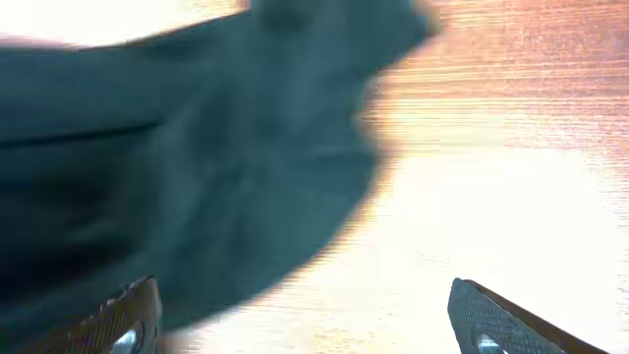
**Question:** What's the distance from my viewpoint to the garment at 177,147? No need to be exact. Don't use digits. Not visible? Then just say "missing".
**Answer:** Twenty-eight centimetres.

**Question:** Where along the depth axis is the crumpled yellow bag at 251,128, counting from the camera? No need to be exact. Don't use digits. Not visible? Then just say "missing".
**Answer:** missing

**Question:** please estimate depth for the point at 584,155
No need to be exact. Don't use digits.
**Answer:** Twenty-four centimetres.

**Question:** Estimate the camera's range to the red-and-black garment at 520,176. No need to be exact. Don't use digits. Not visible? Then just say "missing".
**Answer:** missing

